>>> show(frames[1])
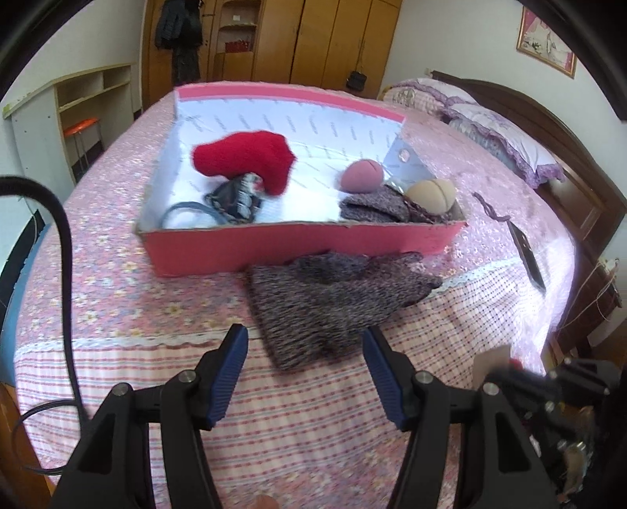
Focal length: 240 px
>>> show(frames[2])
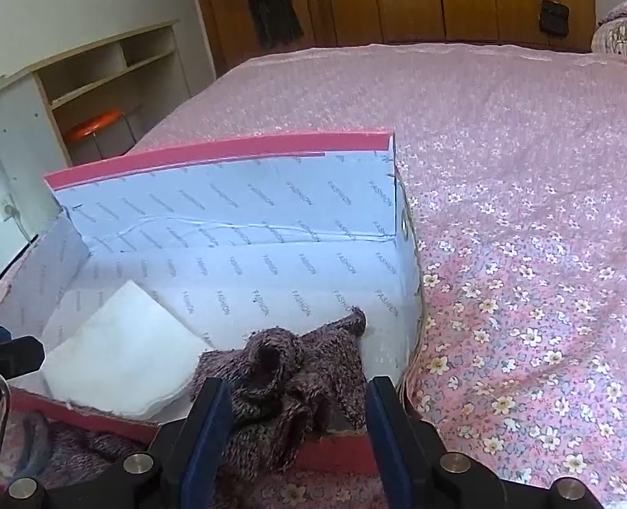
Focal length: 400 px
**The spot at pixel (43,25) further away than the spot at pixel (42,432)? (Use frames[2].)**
yes

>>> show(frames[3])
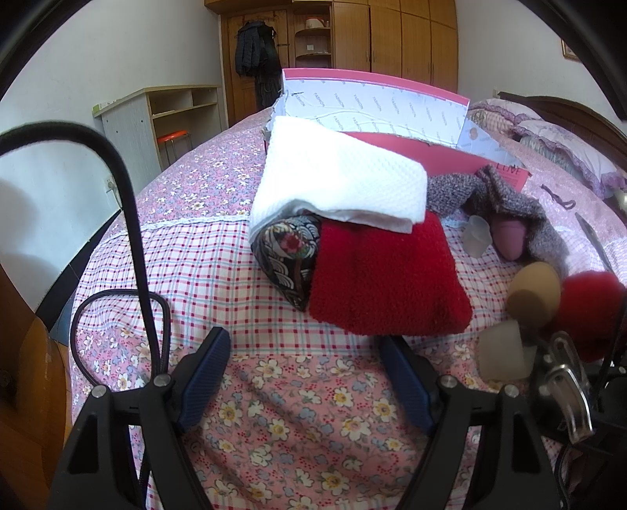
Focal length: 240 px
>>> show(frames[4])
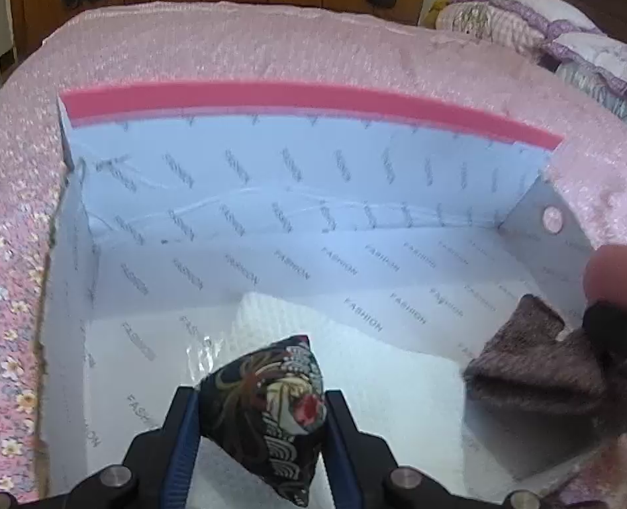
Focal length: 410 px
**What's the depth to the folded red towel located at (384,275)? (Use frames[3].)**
9.9 cm

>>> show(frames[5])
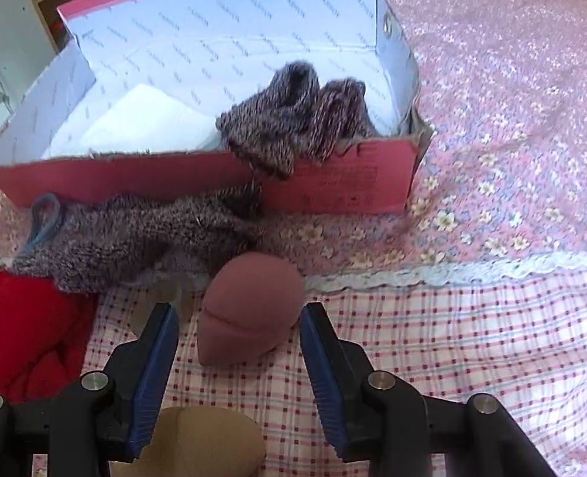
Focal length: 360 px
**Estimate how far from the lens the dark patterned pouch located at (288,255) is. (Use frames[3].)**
11.3 cm

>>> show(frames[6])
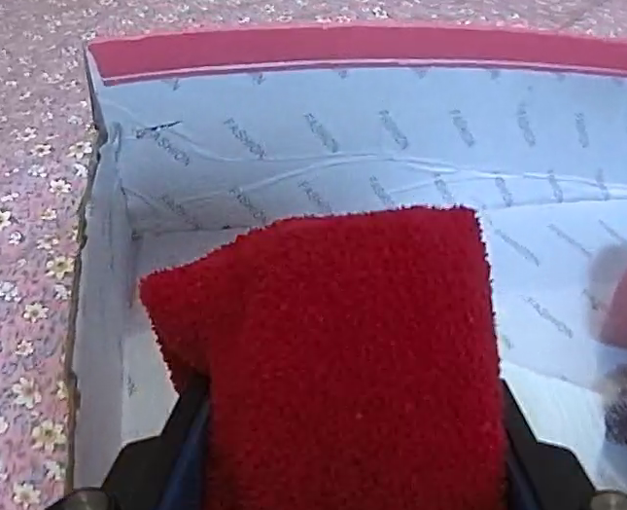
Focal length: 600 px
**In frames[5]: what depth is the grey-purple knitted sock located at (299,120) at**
14.8 cm

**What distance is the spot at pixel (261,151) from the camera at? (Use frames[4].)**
18.8 cm

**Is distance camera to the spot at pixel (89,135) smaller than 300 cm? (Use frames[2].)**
yes

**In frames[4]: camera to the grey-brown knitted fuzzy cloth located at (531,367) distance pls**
16.2 cm

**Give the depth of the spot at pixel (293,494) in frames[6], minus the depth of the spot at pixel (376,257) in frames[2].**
-17.8 cm

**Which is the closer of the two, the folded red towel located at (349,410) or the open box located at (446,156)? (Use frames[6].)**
the folded red towel

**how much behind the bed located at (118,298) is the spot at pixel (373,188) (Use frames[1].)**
10.3 cm

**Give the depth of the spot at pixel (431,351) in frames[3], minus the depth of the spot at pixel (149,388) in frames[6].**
-9.2 cm

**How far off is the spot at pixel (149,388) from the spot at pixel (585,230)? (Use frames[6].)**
19.6 cm

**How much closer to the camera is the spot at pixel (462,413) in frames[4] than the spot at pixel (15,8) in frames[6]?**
27.5 cm

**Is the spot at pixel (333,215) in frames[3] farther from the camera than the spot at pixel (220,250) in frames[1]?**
no

